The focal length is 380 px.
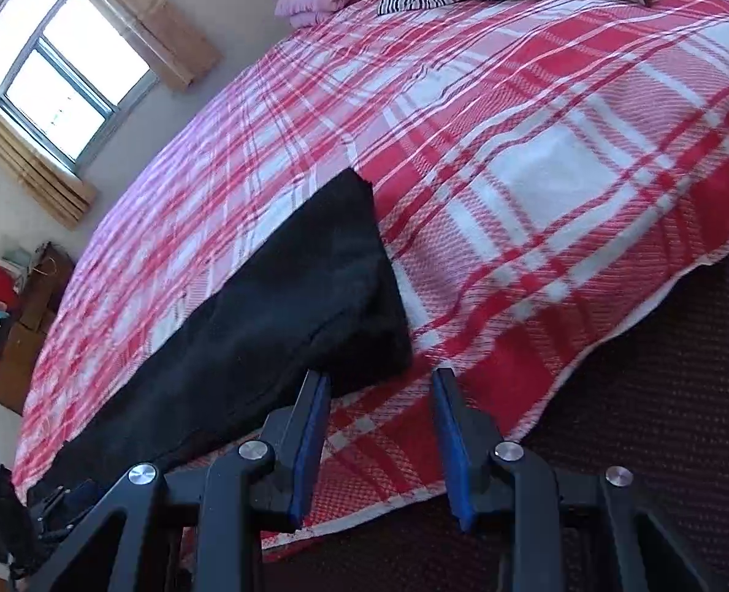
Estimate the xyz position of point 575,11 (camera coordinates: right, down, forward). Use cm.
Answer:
(15.8, -21.3, 19.0)

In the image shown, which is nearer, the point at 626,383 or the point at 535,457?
the point at 535,457

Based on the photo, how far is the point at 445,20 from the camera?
0.410 meters

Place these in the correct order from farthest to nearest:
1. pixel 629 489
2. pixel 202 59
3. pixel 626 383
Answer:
1. pixel 202 59
2. pixel 626 383
3. pixel 629 489

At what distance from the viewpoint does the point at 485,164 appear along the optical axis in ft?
0.481

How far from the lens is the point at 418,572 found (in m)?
0.125

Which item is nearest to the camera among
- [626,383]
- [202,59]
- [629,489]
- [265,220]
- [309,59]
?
[629,489]

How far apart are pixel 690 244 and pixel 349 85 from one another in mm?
438

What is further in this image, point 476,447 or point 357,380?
point 357,380

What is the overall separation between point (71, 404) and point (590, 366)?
2.278 feet

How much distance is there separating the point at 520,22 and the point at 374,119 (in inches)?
6.02

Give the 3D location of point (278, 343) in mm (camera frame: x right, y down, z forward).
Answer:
(-37, 21, 160)

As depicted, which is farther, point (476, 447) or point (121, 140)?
point (121, 140)

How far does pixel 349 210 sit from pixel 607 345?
13.3 centimetres

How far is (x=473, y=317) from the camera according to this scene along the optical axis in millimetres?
125

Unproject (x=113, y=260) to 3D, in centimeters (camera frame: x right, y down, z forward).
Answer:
(-55.2, -7.0, 69.5)

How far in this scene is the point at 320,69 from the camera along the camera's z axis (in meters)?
0.564

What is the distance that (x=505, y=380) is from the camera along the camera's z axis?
0.408 ft

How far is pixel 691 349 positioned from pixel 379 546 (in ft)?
0.509

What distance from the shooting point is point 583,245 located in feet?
0.378

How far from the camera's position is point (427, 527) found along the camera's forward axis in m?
0.135

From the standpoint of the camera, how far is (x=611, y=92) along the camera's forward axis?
4.91 inches

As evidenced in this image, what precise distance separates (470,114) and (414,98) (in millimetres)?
93
